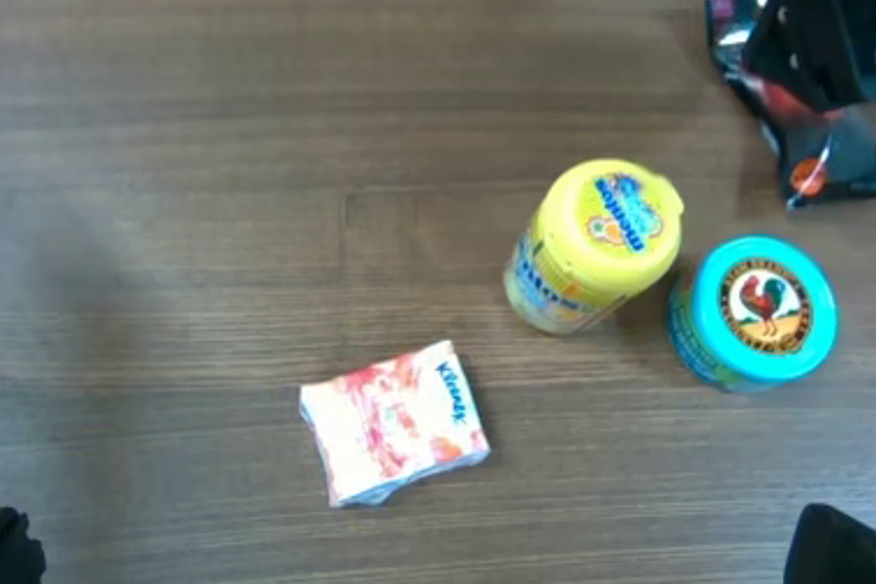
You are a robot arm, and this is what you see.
the container at <601, 242> camera depth	11.6 in.
lateral gap from the jaws to the container at <601, 242>	2.9 in to the right.
camera-to-teal-lidded can at <754, 318> distance	14.1 in.
